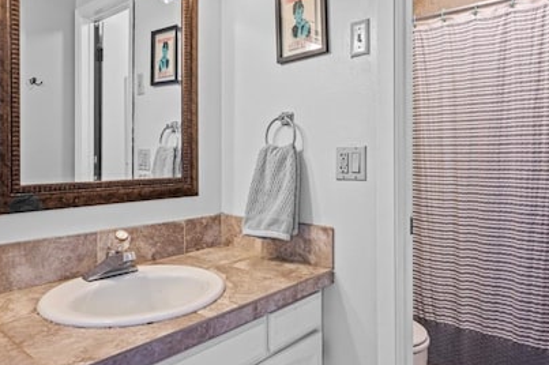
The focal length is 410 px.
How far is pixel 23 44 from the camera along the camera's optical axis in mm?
1175

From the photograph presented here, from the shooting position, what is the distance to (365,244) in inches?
51.5

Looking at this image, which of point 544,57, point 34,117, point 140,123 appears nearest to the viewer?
point 34,117

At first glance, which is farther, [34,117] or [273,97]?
[273,97]

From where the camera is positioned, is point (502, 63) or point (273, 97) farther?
point (502, 63)

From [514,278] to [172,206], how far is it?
158cm

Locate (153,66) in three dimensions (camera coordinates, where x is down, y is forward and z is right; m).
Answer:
(-0.42, 1.50, -0.43)

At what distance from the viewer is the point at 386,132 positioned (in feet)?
4.02

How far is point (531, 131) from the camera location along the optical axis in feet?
6.02

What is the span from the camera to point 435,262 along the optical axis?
216cm

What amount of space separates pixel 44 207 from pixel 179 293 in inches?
18.1

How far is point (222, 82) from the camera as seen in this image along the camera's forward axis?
67.1 inches

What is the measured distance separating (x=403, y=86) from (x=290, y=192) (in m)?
0.49

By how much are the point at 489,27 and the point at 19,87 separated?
6.48ft

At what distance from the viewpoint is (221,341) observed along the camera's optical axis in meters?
1.03

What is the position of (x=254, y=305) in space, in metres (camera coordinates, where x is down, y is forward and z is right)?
(0.32, 1.09, -0.05)

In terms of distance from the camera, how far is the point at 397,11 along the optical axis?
1.20 metres

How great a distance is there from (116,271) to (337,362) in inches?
30.1

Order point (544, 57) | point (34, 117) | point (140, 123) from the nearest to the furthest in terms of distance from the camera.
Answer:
point (34, 117) < point (140, 123) < point (544, 57)

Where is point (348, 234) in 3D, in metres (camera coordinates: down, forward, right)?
(0.17, 1.35, 0.24)

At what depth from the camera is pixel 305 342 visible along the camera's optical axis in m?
1.31

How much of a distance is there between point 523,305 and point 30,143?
2077 millimetres

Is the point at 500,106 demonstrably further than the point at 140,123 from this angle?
Yes
